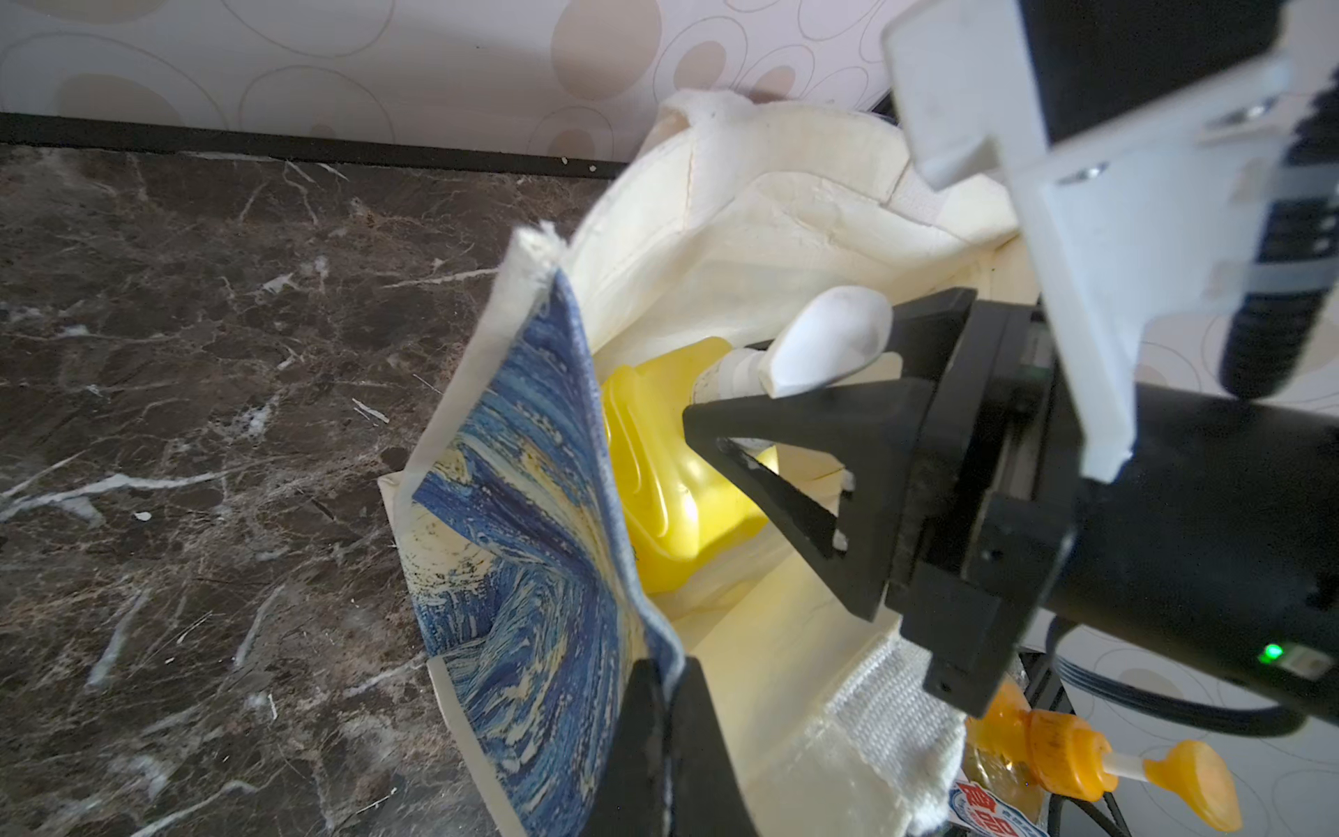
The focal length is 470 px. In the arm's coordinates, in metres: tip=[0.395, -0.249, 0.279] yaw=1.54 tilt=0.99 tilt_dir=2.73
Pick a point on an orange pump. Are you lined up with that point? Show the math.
Orange pump: at (1071, 759)
Going straight down, the gripper lands at: (462, 656)
Offset right in the picture ≈ 0.265 m
Offset up in the picture ≈ -0.044 m
Picture right, in the arm's axes = (cos(yaw), sin(yaw)) = (cos(1.54), sin(1.54)) = (0.031, 1.000)
Picture up, in the arm's axes = (-sin(yaw), cos(yaw)) = (-1.000, 0.031)
Move = offset right · picture right + offset up · picture up = 0.265 · (0.031, 1.000) + (-0.044) · (-1.000, 0.031) = (0.052, 0.264) m
New position = tip + move = (0.395, -0.249) + (0.052, 0.264) = (0.447, 0.015) m
Length of the move = √(0.052² + 0.264²) = 0.269 m
Lined up (within 0.02 m)? 0.269 ≥ 0.02, so no
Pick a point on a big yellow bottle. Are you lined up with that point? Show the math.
Big yellow bottle: at (690, 515)
Going straight down, the gripper lands at: (462, 656)
Offset right in the picture ≈ 0.043 m
Offset up in the picture ≈ 0.048 m
Picture right, in the arm's axes = (cos(yaw), sin(yaw)) = (cos(1.54), sin(1.54)) = (0.031, 1.000)
Picture up, in the arm's axes = (-sin(yaw), cos(yaw)) = (-1.000, 0.031)
Move = offset right · picture right + offset up · picture up = 0.043 · (0.031, 1.000) + 0.048 · (-1.000, 0.031) = (-0.047, 0.044) m
New position = tip + move = (0.395, -0.249) + (-0.047, 0.044) = (0.348, -0.205) m
Length of the move = √((-0.047)² + 0.044²) = 0.064 m
Lined up (within 0.02 m)? 0.064 ≥ 0.02, so no
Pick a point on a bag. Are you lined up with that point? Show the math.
Bag: at (769, 204)
Going straight down, the gripper lands at: (462, 656)
Offset right in the picture ≈ 0.067 m
Offset up in the picture ≈ 0.177 m
Picture right, in the arm's axes = (cos(yaw), sin(yaw)) = (cos(1.54), sin(1.54)) = (0.031, 1.000)
Picture up, in the arm's axes = (-sin(yaw), cos(yaw)) = (-1.000, 0.031)
Move = offset right · picture right + offset up · picture up = 0.067 · (0.031, 1.000) + 0.177 · (-1.000, 0.031) = (-0.175, 0.072) m
New position = tip + move = (0.395, -0.249) + (-0.175, 0.072) = (0.220, -0.177) m
Length of the move = √((-0.175)² + 0.072²) = 0.189 m
Lined up (within 0.02 m)? 0.189 ≥ 0.02, so no
